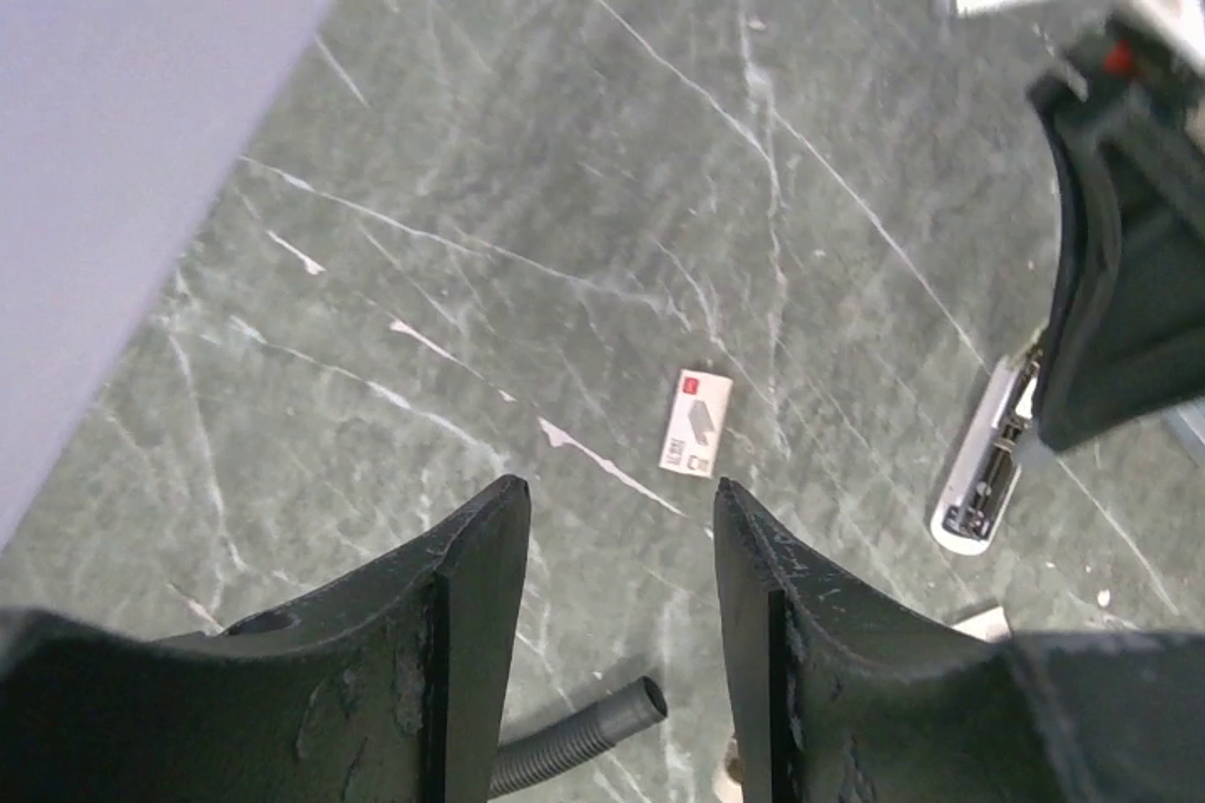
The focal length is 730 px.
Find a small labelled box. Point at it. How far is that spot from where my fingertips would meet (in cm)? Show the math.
Where the fingertips would meet: pixel (619, 491), depth ≈ 14.9 cm
Small labelled box: pixel (702, 388), depth ≈ 38.2 cm
Ahead = object depth - fingertip depth = 38.2 - 14.9 = 23.3 cm
Right of the fingertips ≈ 3.4 cm
Down from the fingertips ≈ -2.7 cm
Straight-line distance = sqrt(ahead^2 + right^2 + down^2) = sqrt(23.3^2 + 3.4^2 + (-2.7)^2) = 23.7 cm
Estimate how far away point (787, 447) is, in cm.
39.2
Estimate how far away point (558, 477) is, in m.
0.41
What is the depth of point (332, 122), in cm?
46.2
